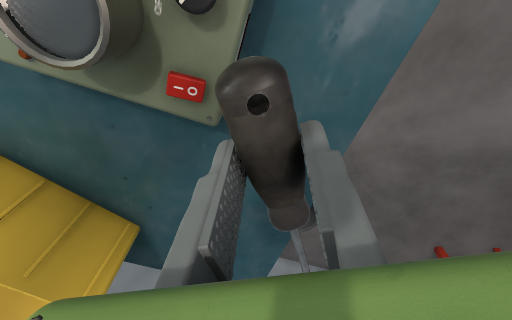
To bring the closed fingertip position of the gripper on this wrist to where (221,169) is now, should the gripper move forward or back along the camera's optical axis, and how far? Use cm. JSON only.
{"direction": "back", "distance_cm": 3.6}

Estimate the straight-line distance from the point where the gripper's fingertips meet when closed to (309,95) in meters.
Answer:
0.116

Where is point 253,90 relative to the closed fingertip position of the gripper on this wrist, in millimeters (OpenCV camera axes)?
(-10, -13, -52)

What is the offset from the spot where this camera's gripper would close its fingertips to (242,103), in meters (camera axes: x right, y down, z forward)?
(-0.015, -0.008, -0.050)

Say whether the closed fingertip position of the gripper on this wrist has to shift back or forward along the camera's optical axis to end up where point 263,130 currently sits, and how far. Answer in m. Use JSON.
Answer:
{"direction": "back", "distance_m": 0.042}

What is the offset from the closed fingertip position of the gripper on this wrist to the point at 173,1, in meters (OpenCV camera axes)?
(-0.064, -0.090, 0.016)

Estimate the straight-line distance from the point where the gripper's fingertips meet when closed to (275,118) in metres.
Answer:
0.044

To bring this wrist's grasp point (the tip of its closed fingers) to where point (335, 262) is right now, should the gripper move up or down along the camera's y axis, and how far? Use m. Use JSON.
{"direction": "down", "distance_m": 0.045}

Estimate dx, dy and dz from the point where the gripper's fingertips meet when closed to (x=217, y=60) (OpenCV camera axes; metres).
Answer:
(-0.038, -0.059, 0.034)

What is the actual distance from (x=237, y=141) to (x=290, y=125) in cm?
2.4

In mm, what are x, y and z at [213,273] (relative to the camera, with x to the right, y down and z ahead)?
(-14, 38, 82)

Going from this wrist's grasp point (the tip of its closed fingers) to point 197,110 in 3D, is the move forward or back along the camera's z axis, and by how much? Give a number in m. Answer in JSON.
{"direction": "forward", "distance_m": 0.057}

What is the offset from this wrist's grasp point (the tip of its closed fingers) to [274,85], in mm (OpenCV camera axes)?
(-2, -15, -51)

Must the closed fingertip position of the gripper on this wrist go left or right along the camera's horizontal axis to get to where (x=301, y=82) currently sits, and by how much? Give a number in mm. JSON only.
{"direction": "right", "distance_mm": 34}

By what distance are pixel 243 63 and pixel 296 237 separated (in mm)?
119

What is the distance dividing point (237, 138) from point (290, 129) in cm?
2.4

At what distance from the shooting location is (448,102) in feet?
3.255

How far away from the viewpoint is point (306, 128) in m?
0.118

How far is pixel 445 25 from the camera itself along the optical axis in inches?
33.34

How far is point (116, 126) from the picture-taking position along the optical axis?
27.2 cm
